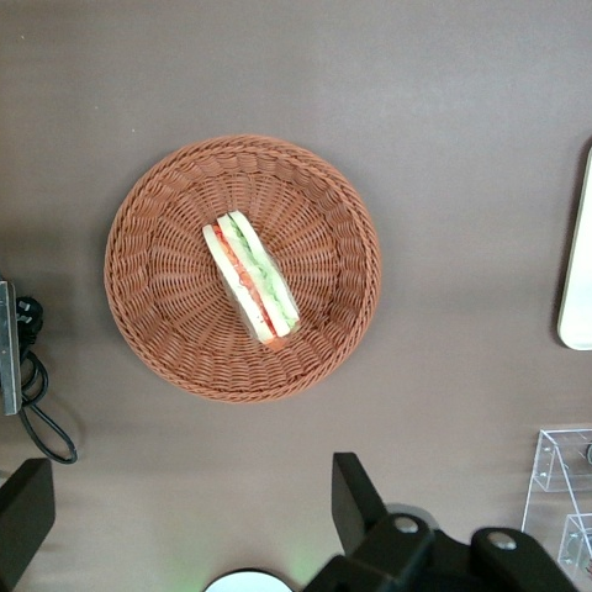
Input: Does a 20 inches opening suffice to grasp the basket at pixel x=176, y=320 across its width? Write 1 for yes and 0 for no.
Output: 1
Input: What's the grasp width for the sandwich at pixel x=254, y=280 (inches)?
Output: approx. 2.0 inches
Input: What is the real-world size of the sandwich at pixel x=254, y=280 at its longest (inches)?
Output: approx. 5.9 inches
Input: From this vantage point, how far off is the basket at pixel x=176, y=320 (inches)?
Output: approx. 22.4 inches
